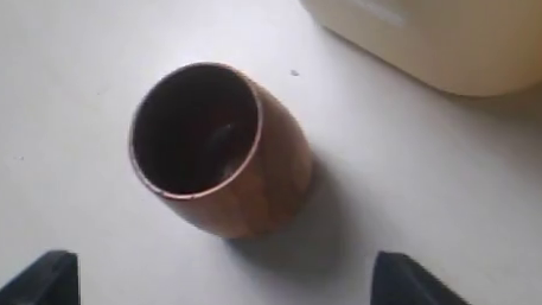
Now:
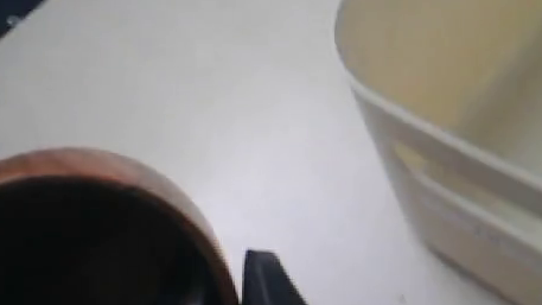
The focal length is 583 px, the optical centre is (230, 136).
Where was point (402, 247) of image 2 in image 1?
[300, 28]
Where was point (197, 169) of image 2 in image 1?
out of view
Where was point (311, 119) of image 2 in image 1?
out of view
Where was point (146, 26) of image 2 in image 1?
out of view
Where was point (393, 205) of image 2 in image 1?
out of view
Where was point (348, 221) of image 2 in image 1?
[253, 10]
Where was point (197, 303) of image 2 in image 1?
on the gripper
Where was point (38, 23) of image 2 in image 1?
out of view
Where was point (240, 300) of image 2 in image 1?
on the gripper
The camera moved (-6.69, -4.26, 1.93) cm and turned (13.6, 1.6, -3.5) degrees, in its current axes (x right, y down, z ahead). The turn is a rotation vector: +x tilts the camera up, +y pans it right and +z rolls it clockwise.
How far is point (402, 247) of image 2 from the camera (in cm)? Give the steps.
Same point in image 1: (300, 28)
Lens distortion: small
With the camera's turn undone = (300, 28) rotated by (-13.6, -1.6, 3.5) degrees = (285, 172)
Shift in x = 285 - 402 = -117 px
Pixels from centre = 285 - 230 = 55 px
Depth = (focal length * move right - pixels from centre * move ahead) / shift = (583 * (-6.69) - 55 * 1.93) / (-117) = (-3900.27 - 106.15) / (-117) = -4006.42 / (-117) = 34.2 cm
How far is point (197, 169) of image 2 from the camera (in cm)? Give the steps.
Same point in image 1: out of view, so can't triangulate
Depth: about 43.5 cm
